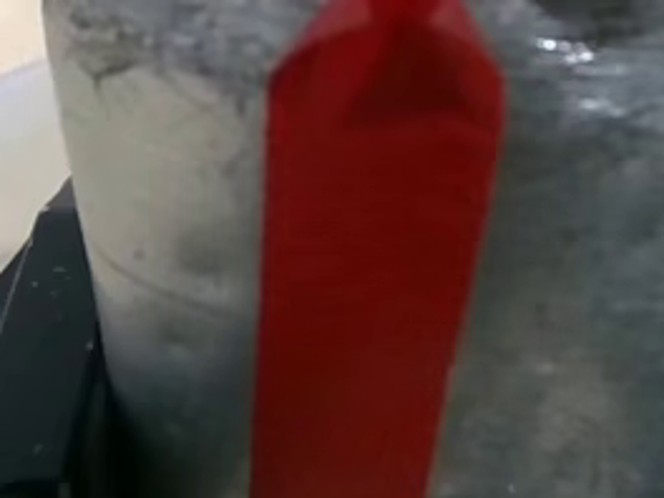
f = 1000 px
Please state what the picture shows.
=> The picture shows a blurry close-up of a broad red strip with a tapered top in front of a mottled grey surface.
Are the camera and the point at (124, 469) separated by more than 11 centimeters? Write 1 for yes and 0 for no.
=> 0
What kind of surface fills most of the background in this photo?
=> Most of the background is a mottled grey surface with some shiny patches.
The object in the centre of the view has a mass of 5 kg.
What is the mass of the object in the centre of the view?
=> The mass of the object in the centre of the view is 5 kg.
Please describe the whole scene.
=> A wide red strip runs from the top to the bottom of the view, in front of a mottled grey surface with pale areas and shiny highlights. A dark, speckled object is partly visible at the lower left, with a pale area above it. The image is rather blurry, so the identity of the objects is unclear.
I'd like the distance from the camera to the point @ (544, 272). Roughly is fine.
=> approx. 5 centimeters
